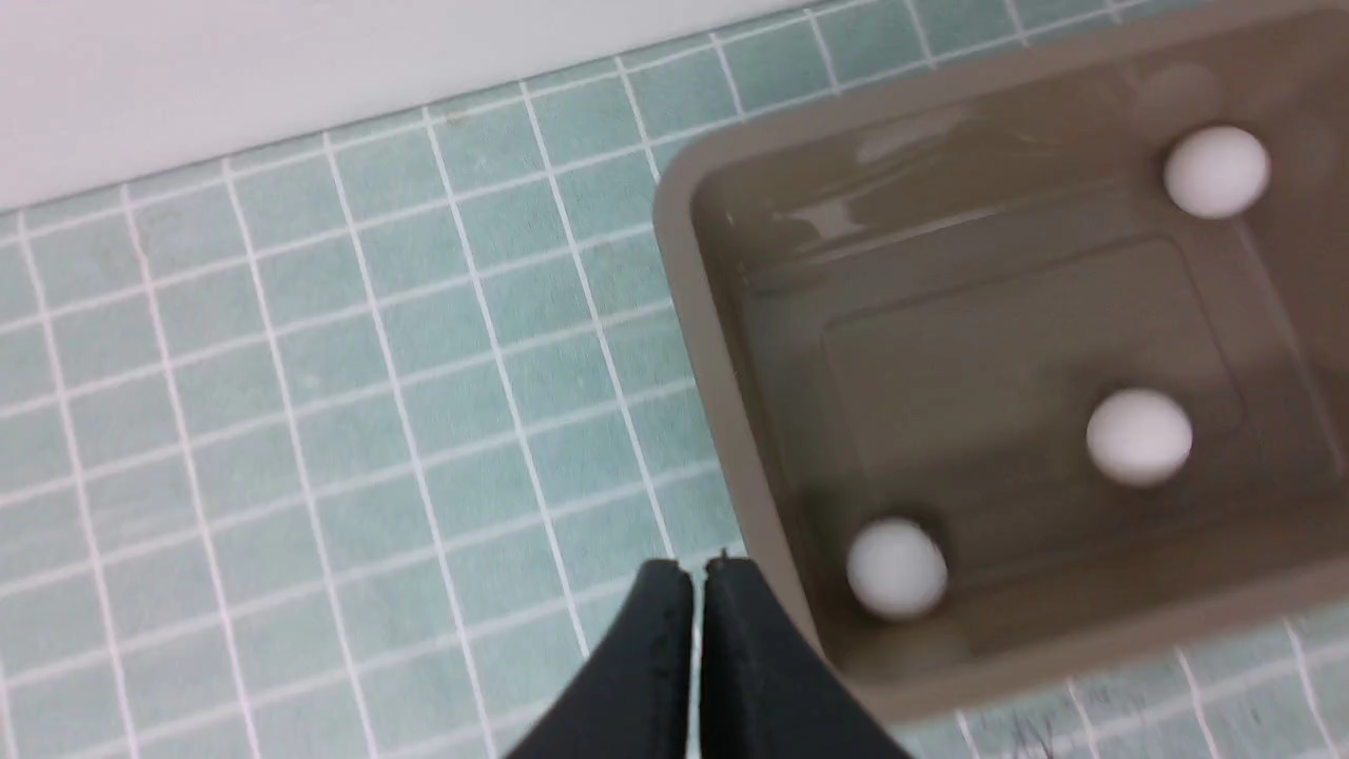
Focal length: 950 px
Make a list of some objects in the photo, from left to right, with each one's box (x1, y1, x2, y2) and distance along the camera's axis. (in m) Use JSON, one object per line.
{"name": "brown plastic bin", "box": [656, 0, 1349, 720], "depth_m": 0.432}
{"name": "white ball", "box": [847, 518, 947, 621], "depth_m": 0.376}
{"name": "white ball", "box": [1087, 389, 1193, 488], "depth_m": 0.381}
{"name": "white ball", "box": [1164, 126, 1270, 219], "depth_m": 0.408}

